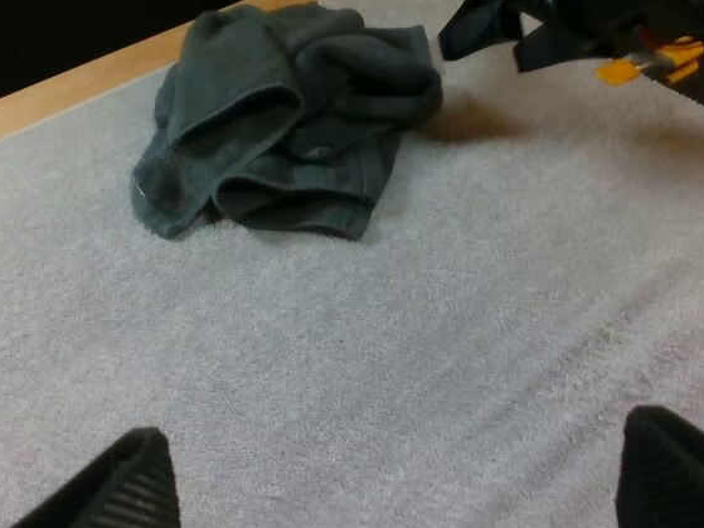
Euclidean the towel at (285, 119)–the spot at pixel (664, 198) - 290 mm.
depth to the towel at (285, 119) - 559 mm.
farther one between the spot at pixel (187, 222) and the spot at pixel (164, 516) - The spot at pixel (187, 222).
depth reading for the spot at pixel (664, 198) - 581 mm.
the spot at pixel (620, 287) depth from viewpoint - 519 mm.
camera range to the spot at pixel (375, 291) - 514 mm.
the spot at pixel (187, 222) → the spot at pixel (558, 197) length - 275 mm.
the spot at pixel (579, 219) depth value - 563 mm.
